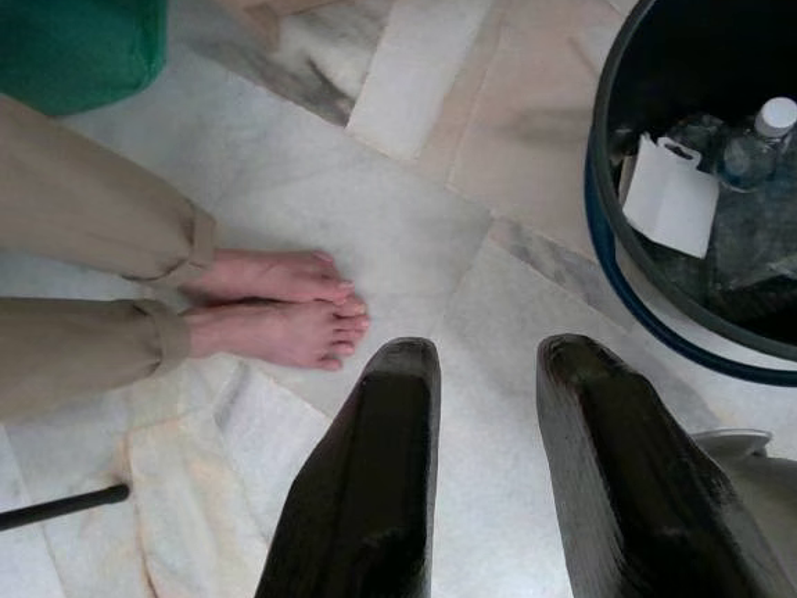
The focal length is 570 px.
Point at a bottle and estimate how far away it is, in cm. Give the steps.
Pixel: (750, 154)
Opposite edges: (732, 189), (778, 97)
Size in pixels = √((778 - 732)² + (189 - 97)²) = 103 px
True size ≈ 10.1 cm
Distance from the camera = focal length × true size / size in pixels = 570 × 10.1 / 103 = 55.9 cm
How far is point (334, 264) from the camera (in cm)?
75.1
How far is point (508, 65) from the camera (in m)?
0.72
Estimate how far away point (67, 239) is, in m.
0.49
